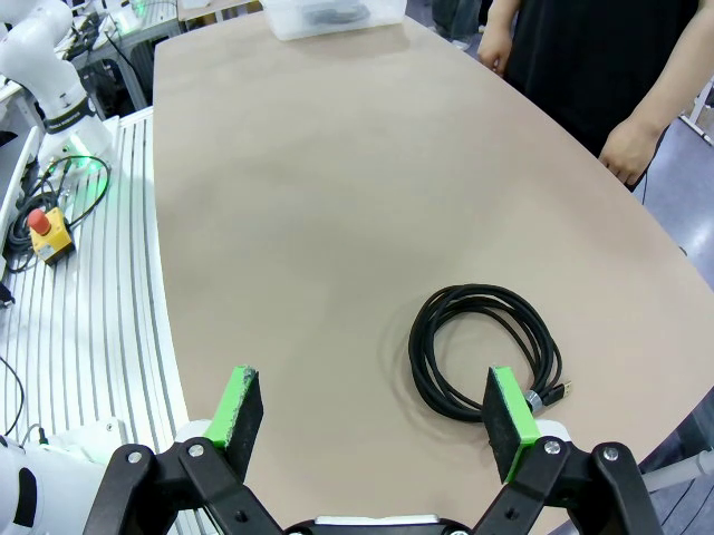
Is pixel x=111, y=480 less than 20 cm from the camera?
yes
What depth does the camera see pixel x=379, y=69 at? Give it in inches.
25.6 in, roughly.
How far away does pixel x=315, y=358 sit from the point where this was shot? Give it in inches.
Looks like 13.8 in.
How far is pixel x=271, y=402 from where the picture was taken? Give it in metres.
It's about 0.328 m away.
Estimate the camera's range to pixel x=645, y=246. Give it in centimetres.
It's about 40.9 cm away.
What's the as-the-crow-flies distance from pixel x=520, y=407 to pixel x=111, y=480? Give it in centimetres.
About 11.3 cm apart.
